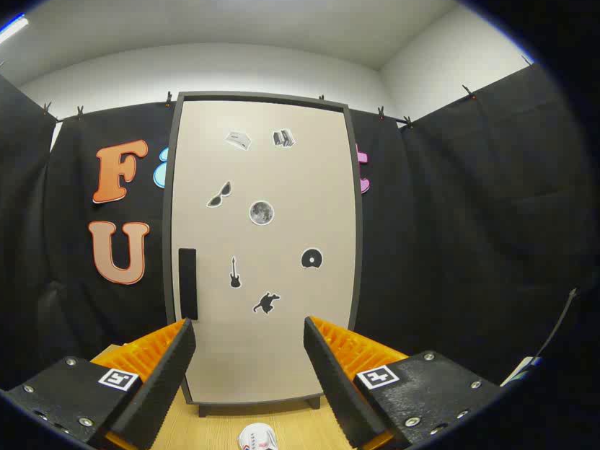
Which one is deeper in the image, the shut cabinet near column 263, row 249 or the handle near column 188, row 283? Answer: The shut cabinet.
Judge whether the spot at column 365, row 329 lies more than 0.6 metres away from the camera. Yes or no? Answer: Yes.
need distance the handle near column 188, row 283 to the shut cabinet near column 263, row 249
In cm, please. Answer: 14.5 centimetres.
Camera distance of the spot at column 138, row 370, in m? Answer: 0.068 metres.
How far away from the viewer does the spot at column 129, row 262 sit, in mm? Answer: 754 millimetres.
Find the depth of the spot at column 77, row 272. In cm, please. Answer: 66.1 centimetres.
